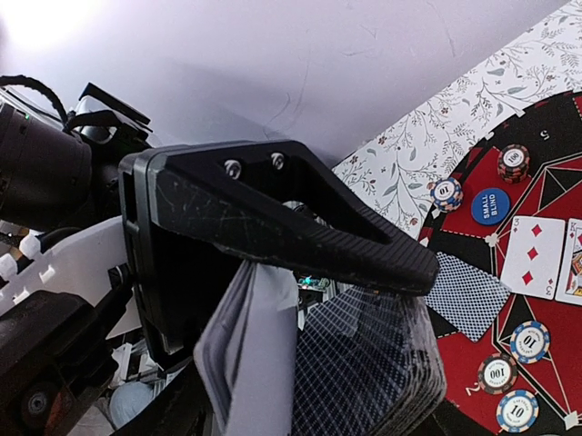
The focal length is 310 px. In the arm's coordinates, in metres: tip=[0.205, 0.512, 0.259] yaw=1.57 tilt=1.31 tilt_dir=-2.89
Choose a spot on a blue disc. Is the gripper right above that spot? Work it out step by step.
Blue disc: at (492, 203)
Spot straight below the gripper: (474, 400)
Offset right in the image ≈ 0.093 m
Offset up in the image ≈ 0.192 m
Image right, in the arm's axes = (cos(yaw), sin(yaw)) = (cos(1.57), sin(1.57)) = (0.001, 1.000)
Image up, in the arm's axes = (-sin(yaw), cos(yaw)) = (-1.000, 0.001)
Move = offset right · image right + offset up · image up = 0.093 · (0.001, 1.000) + 0.192 · (-1.000, 0.001) = (-0.192, 0.093) m
Goal = tip + move = (0.205, 0.512) + (-0.192, 0.093) = (0.013, 0.605) m
Distance to move = √((-0.192)² + 0.093²) = 0.213 m
Lined up (within 0.02 m)? 0.213 ≥ 0.02, so no
